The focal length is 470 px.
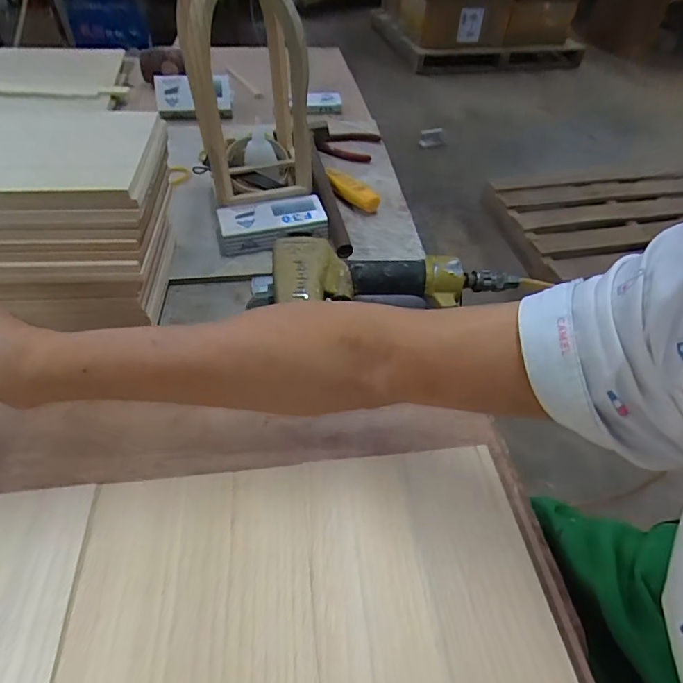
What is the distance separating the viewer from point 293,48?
1.641ft

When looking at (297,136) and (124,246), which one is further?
(297,136)

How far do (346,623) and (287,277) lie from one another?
0.957ft

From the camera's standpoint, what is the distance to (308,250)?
1.534 ft

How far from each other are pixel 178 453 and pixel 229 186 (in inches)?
13.41

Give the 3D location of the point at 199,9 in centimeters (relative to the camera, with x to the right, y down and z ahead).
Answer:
(-13.4, -31.4, 44.2)

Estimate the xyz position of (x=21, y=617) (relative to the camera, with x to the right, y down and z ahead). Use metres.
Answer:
(-0.198, 0.171, 0.290)

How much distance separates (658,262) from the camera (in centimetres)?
20.5

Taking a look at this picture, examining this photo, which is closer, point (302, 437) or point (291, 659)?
point (291, 659)

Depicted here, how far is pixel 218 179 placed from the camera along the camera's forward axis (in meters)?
0.562

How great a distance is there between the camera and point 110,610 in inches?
11.52

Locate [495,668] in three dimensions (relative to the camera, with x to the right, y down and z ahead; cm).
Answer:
(9.3, 19.7, 28.2)

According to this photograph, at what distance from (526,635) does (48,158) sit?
1.015m

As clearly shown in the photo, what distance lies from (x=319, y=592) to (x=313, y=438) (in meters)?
0.118

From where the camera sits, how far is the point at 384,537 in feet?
1.085

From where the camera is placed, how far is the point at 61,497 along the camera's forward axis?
33.8 centimetres

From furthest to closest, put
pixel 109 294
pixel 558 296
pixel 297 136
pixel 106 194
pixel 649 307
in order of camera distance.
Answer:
pixel 297 136 → pixel 109 294 → pixel 106 194 → pixel 558 296 → pixel 649 307

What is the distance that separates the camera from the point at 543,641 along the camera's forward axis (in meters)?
0.290

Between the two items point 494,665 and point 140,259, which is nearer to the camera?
point 494,665

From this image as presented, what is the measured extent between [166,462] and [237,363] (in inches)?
5.24

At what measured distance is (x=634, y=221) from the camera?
1831mm

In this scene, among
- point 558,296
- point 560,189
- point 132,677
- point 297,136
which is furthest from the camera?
point 560,189

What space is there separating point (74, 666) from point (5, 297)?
305 millimetres
